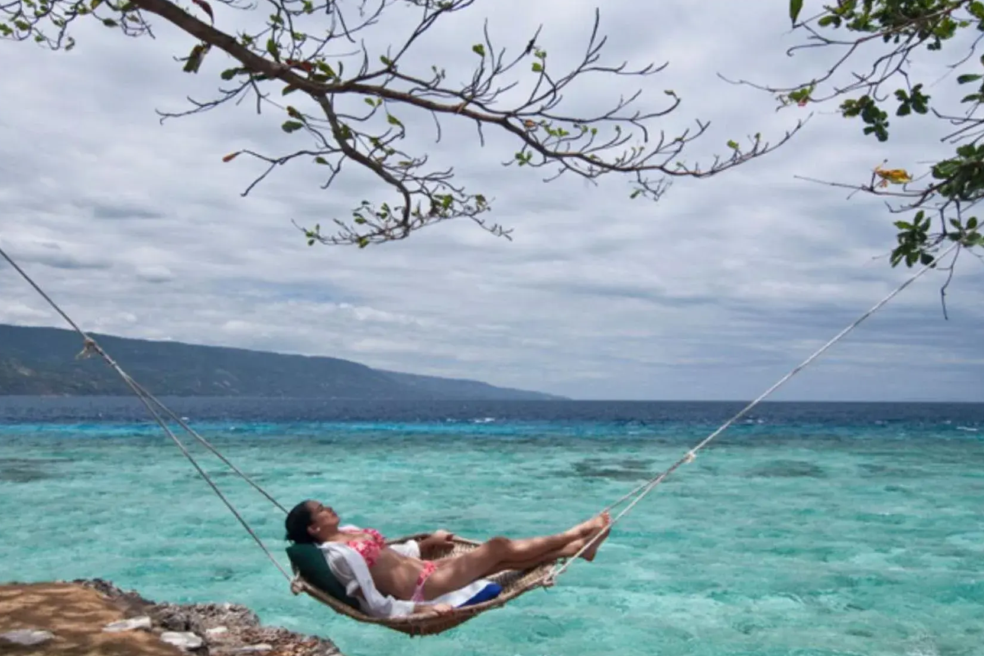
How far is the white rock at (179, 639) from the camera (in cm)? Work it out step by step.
Edge pixels: (160, 640), (204, 641)
Actual size ≈ 25.0 cm
Size in the image = sqrt((204 - 160)^2 + (641 - 640)^2) = 44 px
Focal length ≈ 820 px
Depth = focal length * actual size / size in the image = 820 * 25.0 / 44 = 465.9 cm
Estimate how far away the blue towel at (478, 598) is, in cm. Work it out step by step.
Edge pixels: (459, 608), (493, 582)
Actual size ≈ 20.2 cm
Size in the image = sqrt((493 - 459)^2 + (608 - 582)^2) = 43 px
Depth = focal length * actual size / size in the image = 820 * 20.2 / 43 = 385.2 cm
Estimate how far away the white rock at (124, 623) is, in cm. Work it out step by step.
Edge pixels: (103, 627), (151, 623)
Actual size ≈ 28.1 cm
Size in the image = sqrt((151 - 103)^2 + (627 - 623)^2) = 48 px
Depth = focal length * actual size / size in the image = 820 * 28.1 / 48 = 480.0 cm
